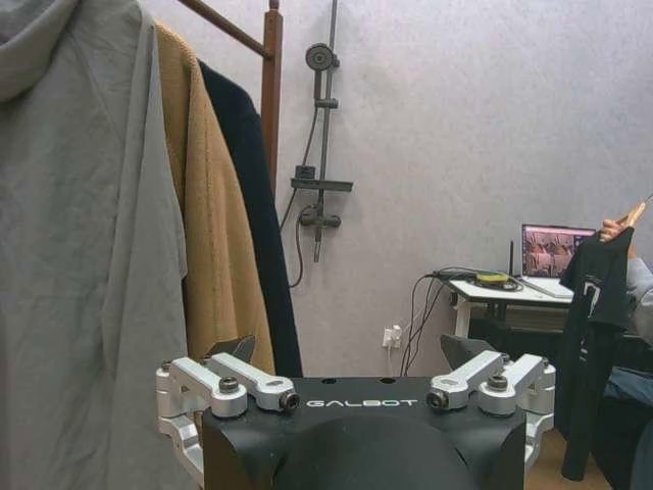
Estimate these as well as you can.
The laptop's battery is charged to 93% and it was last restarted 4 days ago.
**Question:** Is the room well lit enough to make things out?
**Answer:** Yes, the room is evenly lit and most things are easy to make out.

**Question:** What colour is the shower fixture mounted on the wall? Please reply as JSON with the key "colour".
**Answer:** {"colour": "dark grey"}

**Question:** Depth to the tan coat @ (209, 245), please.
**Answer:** Looks like 0.46 m.

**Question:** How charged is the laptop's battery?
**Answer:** The laptop's battery is charged to 93%.

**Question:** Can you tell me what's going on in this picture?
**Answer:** A robot faces a room with clothes hanging on the left, a shower fixture on the wall, and someone holding up a dark garment near a desk with a laptop on the right.

